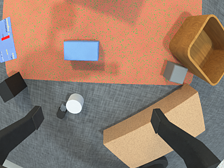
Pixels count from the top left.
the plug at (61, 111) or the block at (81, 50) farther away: the plug
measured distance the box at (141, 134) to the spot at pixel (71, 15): 0.243 m
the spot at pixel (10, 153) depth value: 0.333 m
